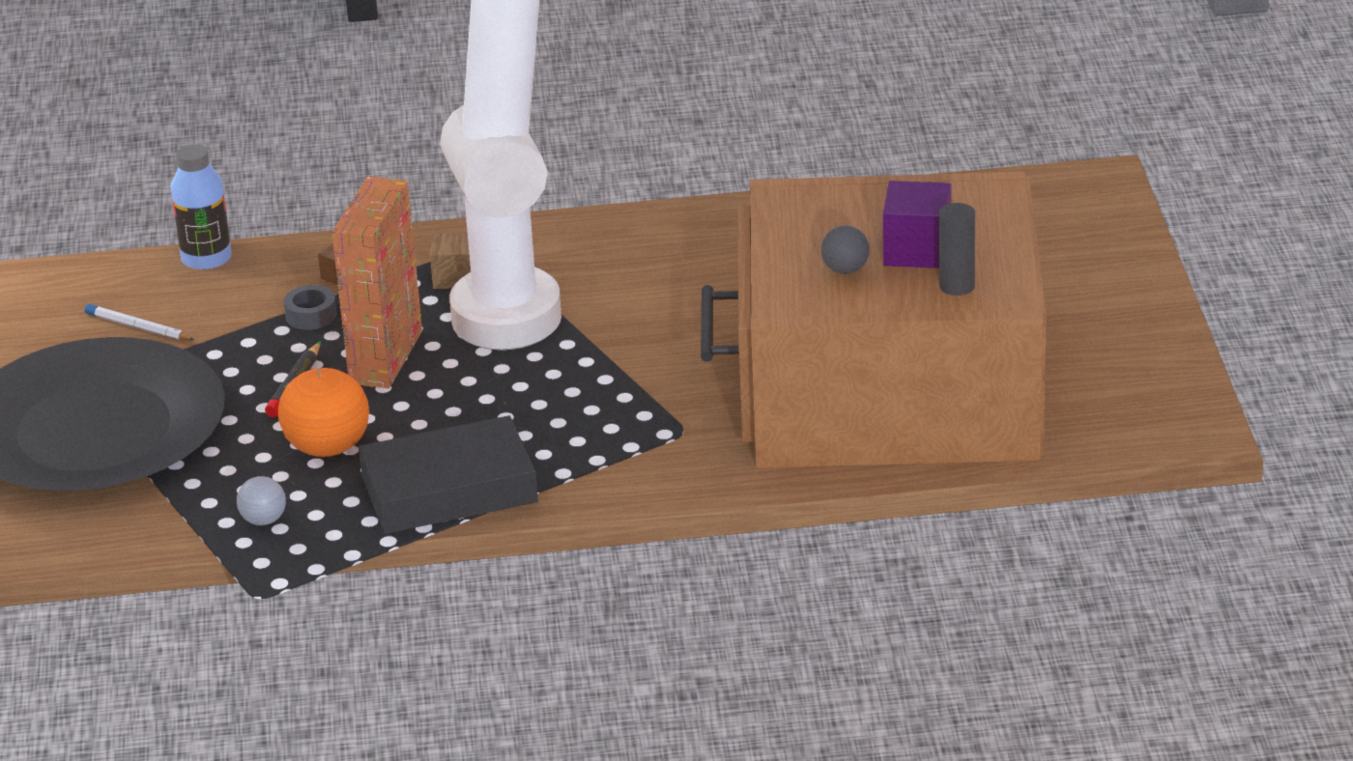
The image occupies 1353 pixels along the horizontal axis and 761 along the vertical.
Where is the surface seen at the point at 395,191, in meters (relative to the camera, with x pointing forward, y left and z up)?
(3.364, 0.257, 0.173)

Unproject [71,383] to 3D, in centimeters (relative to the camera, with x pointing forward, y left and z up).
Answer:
(341.9, 56.2, -0.3)

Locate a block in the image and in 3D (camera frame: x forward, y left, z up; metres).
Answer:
(913, 223), at (3.231, -0.208, 0.138)

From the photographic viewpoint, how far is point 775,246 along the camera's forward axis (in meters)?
3.296

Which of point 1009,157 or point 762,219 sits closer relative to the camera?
point 762,219

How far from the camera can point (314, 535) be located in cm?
321.9

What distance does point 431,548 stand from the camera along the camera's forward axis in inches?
126.56

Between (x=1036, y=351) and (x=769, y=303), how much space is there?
0.236m

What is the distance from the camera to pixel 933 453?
3.267 meters

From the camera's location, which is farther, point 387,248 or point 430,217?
point 430,217

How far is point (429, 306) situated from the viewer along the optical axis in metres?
3.511

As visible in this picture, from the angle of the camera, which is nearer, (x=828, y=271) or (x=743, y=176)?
(x=828, y=271)

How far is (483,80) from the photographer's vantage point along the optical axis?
3.309 metres

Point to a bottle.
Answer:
(200, 211)

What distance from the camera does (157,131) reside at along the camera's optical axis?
206.44 inches

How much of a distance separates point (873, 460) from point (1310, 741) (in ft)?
3.258

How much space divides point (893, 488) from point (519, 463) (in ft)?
1.083

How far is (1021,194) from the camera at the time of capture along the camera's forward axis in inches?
131.90

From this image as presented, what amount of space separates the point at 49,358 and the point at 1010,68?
218.0cm
